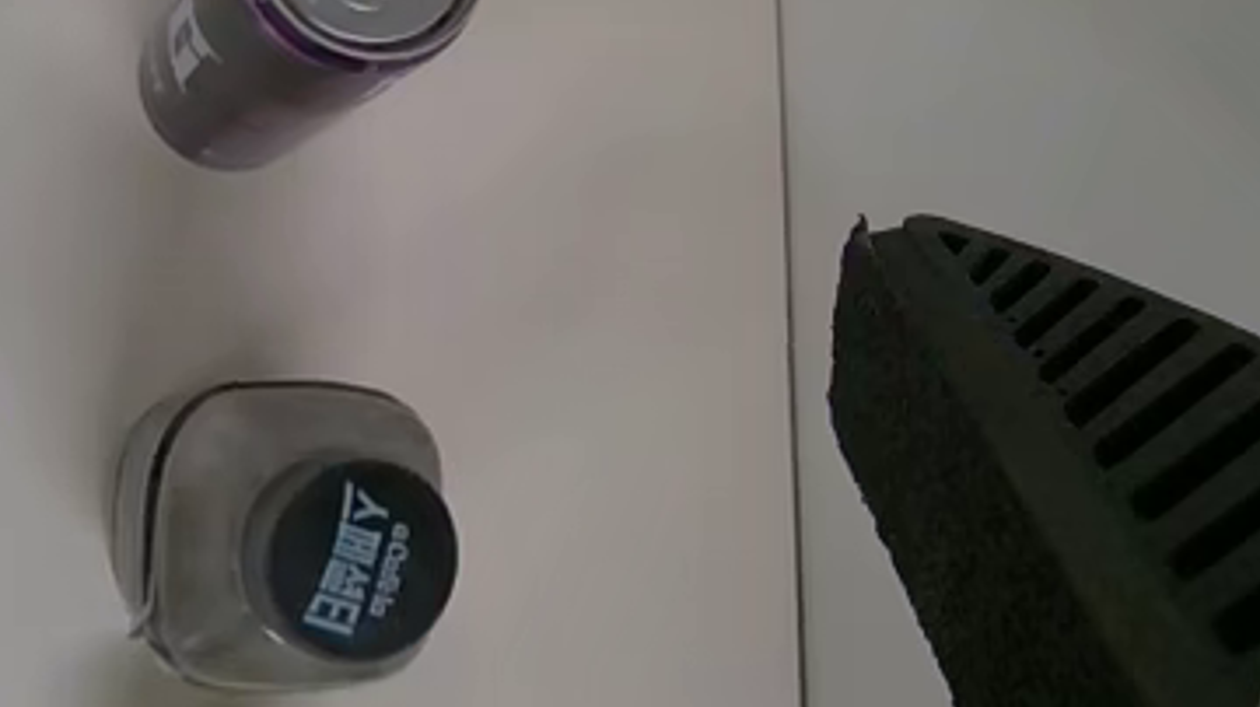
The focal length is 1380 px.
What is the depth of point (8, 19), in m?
0.41
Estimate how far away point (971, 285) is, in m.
0.10
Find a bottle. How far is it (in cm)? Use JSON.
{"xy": [288, 551], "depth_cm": 25.6}
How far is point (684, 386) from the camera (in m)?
0.47
